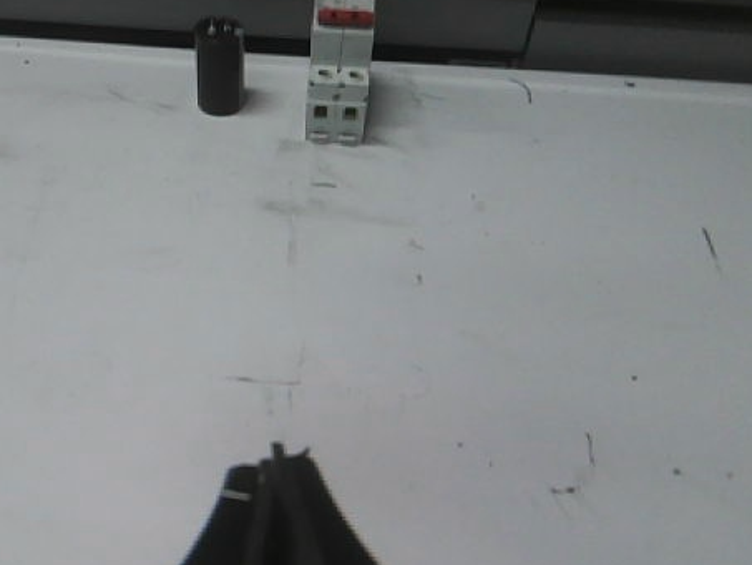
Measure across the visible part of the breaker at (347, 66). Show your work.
True span ≈ 3.4 cm
Edge pixels: (310, 64), (368, 68)
Span in pixels = sqrt((368 - 310)^2 + (68 - 64)^2) = 58 px
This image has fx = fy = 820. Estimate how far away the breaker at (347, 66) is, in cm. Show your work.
Depth = focal length * true span / span in pixels = 820 * 3.4 / 58 = 48.1 cm
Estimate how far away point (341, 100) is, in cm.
48.4
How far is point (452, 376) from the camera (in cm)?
38.4
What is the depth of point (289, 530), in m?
0.091
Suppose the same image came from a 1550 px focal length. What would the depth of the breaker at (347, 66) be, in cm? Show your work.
Depth = focal length * true span / span in pixels = 1550 * 3.4 / 58 = 90.9 cm
